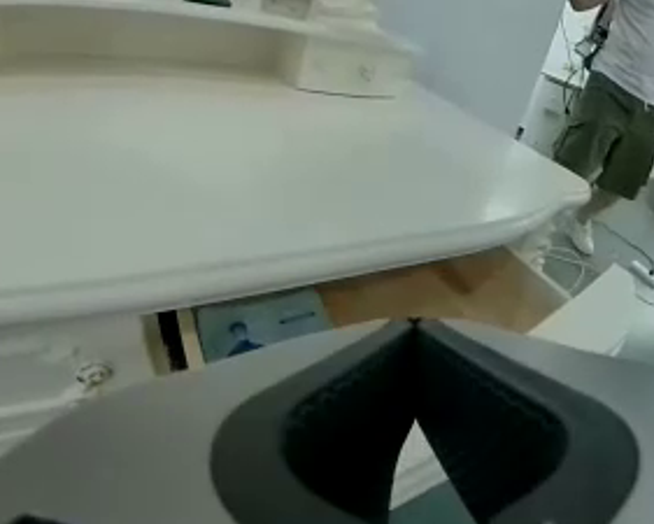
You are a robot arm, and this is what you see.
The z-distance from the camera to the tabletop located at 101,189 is 0.224 m.
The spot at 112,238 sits 0.197 m from the camera.
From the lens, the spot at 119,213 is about 0.212 m away.
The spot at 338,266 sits 0.222 m from the camera.
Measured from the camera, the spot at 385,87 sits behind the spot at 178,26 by 0.105 m.
